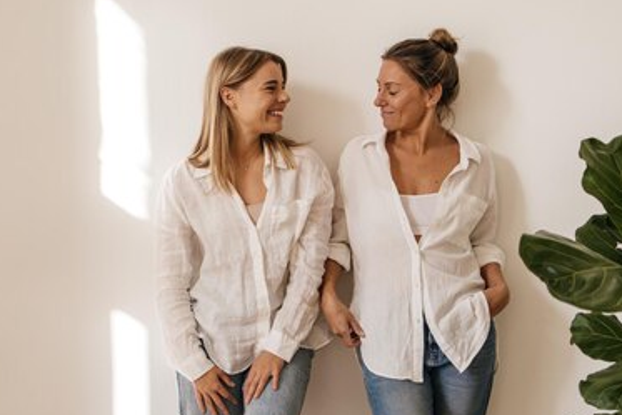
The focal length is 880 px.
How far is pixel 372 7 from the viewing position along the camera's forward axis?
8.08ft

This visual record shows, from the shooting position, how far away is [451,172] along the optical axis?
7.64 feet

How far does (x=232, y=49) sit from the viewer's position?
2327 mm

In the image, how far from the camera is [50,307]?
2416 millimetres

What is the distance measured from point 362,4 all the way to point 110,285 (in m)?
1.06

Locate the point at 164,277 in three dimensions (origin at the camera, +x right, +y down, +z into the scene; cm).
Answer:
(-39, 18, 228)

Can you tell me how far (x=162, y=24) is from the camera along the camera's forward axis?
7.97ft

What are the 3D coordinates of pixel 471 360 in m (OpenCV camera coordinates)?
(0.41, 0.40, 2.28)

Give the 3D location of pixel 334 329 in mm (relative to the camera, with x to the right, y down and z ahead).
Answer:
(61, 323, 2321)

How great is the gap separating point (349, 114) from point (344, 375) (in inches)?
29.6

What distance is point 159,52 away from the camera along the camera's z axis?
243cm

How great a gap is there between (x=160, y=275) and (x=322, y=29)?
0.82 meters

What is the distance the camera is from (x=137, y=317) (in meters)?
2.47

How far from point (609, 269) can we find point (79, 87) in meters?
1.53

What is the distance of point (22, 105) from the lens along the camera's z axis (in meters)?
2.36

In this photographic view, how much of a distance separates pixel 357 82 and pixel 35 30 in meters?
0.90

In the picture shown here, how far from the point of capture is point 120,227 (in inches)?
96.4

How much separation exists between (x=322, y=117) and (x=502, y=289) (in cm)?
68
